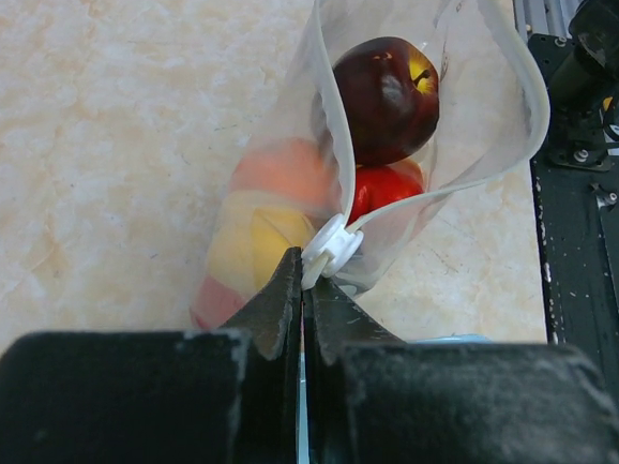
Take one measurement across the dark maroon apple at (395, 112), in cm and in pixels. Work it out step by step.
Physical size ≈ 7.2 cm
Edges: (377, 39), (406, 157)
Size in pixels = √((406 - 377)² + (157 - 39)²) = 122 px
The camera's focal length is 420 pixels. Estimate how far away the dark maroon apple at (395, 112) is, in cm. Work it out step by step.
Distance = focal length · physical size / size in pixels = 420 · 7.2 / 122 = 24.8 cm
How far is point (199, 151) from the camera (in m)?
0.43
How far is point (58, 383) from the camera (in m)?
0.03
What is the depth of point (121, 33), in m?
0.49
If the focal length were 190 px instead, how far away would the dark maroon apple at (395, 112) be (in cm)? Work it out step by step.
Distance = focal length · physical size / size in pixels = 190 · 7.2 / 122 = 11.2 cm
